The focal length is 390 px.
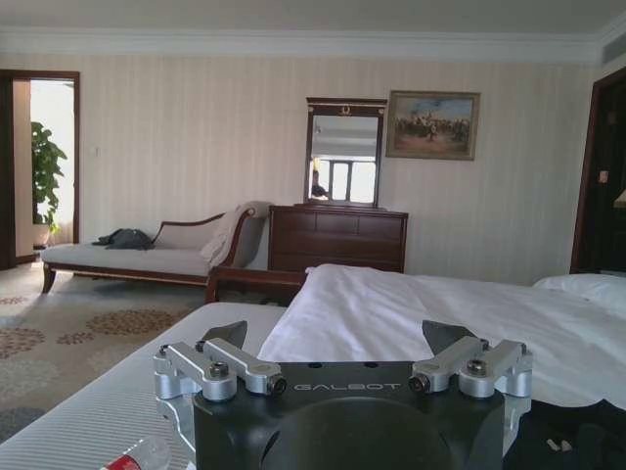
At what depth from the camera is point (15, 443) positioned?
703 millimetres

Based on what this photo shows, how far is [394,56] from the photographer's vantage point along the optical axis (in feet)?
11.54

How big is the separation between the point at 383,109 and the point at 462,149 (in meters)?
0.81

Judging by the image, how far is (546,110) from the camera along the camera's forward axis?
342.8 cm

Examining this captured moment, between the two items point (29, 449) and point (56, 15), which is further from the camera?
point (56, 15)

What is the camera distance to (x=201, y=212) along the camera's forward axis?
382.2 centimetres

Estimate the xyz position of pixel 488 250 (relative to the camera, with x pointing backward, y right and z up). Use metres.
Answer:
(-3.584, 1.616, -0.091)

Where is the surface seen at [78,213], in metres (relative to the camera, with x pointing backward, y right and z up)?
(-3.957, -2.445, 0.273)

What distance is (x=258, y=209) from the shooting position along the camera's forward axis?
309.7 cm

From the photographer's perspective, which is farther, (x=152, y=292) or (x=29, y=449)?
(x=152, y=292)

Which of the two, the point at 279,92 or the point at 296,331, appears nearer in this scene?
the point at 296,331

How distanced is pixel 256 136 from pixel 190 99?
756 mm

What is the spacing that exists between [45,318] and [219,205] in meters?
1.72

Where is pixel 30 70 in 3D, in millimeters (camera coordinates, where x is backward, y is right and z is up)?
(-3873, -2883, 1717)

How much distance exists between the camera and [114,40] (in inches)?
148.02

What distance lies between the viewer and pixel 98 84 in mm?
3822

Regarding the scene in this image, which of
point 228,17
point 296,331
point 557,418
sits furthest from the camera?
point 228,17

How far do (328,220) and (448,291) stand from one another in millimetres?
1926

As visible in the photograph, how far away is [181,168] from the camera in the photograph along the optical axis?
380.7 cm

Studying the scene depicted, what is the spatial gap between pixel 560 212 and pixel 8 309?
461.0cm

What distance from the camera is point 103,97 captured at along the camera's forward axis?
12.554ft

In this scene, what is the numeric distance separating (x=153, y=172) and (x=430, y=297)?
3367 millimetres

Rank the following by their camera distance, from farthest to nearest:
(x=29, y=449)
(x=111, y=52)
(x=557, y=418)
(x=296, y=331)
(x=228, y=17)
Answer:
(x=111, y=52) > (x=228, y=17) > (x=296, y=331) > (x=29, y=449) > (x=557, y=418)
